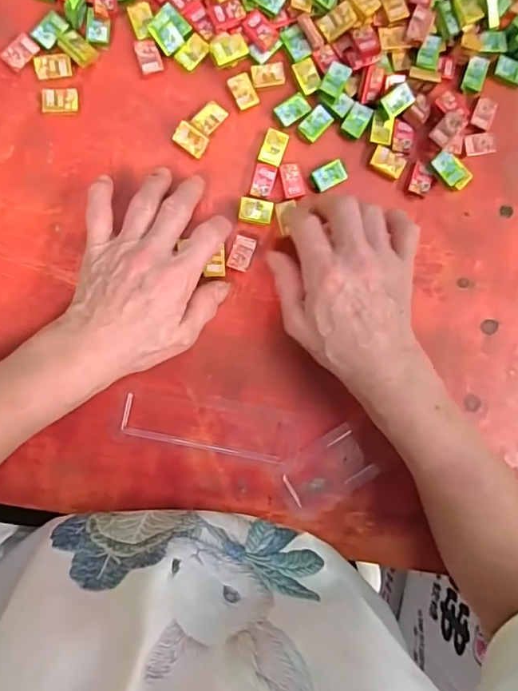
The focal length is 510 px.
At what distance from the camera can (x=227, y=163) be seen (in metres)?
0.389

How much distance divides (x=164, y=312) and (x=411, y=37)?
0.932ft

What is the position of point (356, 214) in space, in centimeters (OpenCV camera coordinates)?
(6.2, -8.5, 33.7)

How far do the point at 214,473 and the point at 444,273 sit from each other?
24.0cm

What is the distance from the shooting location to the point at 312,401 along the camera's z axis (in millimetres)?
395

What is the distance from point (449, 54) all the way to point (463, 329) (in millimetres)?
216

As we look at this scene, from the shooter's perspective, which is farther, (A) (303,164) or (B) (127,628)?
(A) (303,164)

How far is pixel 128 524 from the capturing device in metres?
0.340

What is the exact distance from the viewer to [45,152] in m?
0.364

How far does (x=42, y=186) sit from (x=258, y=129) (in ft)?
0.553

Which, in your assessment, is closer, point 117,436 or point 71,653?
point 71,653

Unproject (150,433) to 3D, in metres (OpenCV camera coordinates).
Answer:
(-0.082, 0.065, 0.375)

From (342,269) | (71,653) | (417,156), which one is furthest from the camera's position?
(417,156)

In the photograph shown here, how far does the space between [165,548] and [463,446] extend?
0.203m

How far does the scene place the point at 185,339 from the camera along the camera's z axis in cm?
33.8

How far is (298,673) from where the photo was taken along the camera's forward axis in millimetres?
248

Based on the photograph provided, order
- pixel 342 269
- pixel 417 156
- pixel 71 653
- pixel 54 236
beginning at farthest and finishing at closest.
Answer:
1. pixel 417 156
2. pixel 54 236
3. pixel 342 269
4. pixel 71 653

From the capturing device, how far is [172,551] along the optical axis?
1.004 ft

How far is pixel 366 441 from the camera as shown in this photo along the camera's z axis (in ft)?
1.315

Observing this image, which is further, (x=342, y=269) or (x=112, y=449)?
(x=112, y=449)

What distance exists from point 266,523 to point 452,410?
0.149 meters

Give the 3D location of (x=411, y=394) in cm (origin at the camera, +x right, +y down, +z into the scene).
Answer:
(9.9, 3.2, 34.7)

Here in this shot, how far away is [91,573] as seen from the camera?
0.291 meters
